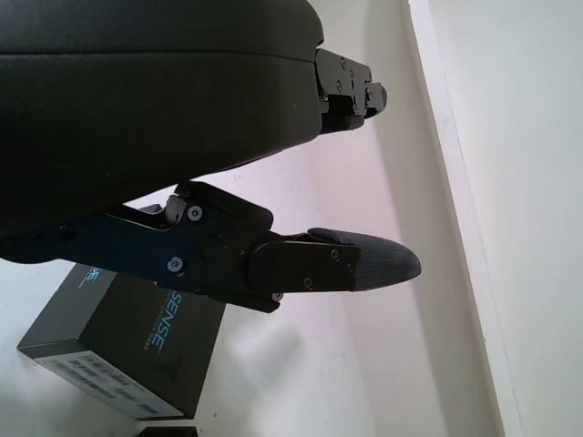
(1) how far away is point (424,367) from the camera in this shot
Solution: 53.2 cm.
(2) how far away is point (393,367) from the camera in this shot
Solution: 54.8 cm.
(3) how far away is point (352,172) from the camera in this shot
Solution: 49.6 cm.
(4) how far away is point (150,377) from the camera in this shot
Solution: 16.1 cm.
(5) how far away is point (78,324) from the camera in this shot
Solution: 13.8 cm.
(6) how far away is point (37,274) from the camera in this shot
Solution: 16.2 cm.
